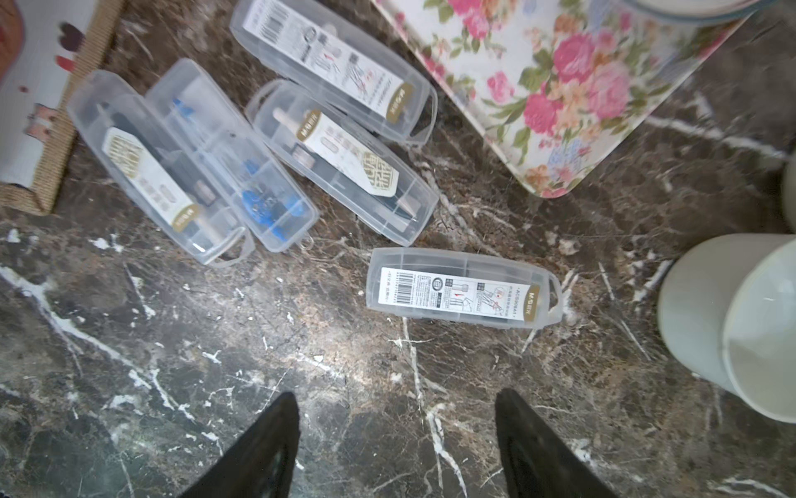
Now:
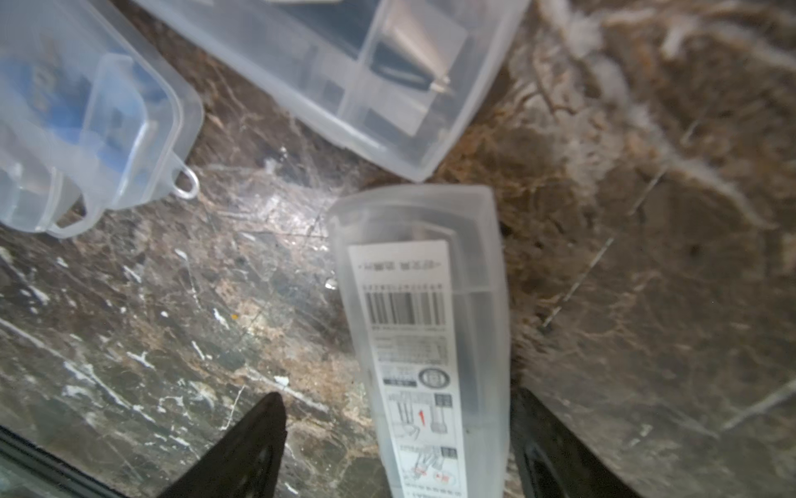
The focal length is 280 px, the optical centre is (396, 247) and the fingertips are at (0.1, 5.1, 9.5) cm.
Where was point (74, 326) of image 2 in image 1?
[164, 335]
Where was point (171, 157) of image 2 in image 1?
[304, 233]
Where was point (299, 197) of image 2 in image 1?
[353, 252]
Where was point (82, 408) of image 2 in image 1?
[117, 420]
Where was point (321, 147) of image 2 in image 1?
[367, 233]
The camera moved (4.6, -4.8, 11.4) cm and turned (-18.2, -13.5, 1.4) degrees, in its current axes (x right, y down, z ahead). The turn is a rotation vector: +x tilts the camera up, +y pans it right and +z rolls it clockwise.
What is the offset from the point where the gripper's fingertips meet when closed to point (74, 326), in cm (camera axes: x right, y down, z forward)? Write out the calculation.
Same point in image 1: (164, 335)
Lens distortion: small
Corrected for the turn = (164, 335) rotated by (18.2, 13.5, -1.4) degrees = (266, 241)
Parallax in x = 266 - 74 = 192 px
Pixels from centre = 266 - 396 = -130 px
Depth = (focal length * move right - pixels from centre * move ahead) / parallax = (280 * 4.6 - (-130) * 11.4) / 192 = (1288 - (-1482)) / 192 = 2770 / 192 = 14.4 cm
Right of the camera ≈ -16.7 cm
Down from the camera ≈ 3.8 cm
Offset = (right, down, depth) - fingertips = (-16.7, 3.8, 14.4) - (0.1, 5.1, 9.5) = (-16.8, -1.3, 4.9) cm
If I closed now, would that point be between the fingertips? no
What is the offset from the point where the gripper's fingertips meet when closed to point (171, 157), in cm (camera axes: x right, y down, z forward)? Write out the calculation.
Same point in image 1: (304, 233)
Lens distortion: small
Corrected for the turn = (304, 233) rotated by (18.2, 13.5, -1.4) degrees = (368, 143)
Parallax in x = 368 - 171 = 197 px
Pixels from centre = 368 - 396 = -28 px
Depth = (focal length * move right - pixels from centre * move ahead) / parallax = (280 * 4.6 - (-28) * 11.4) / 197 = (1288 - (-319.2)) / 197 = 1607.2 / 197 = 8.2 cm
Right of the camera = (x - centre x) * depth / focal length = (171 - 396) * 8.2 / 280 = -6.6 cm
Down from the camera = (y - centre y) * depth / focal length = (157 - 247) * 8.2 / 280 = -2.6 cm
Offset = (right, down, depth) - fingertips = (-6.6, -2.6, 8.2) - (0.1, 5.1, 9.5) = (-6.7, -7.7, -1.3) cm
If I closed now, would that point be between the fingertips? no
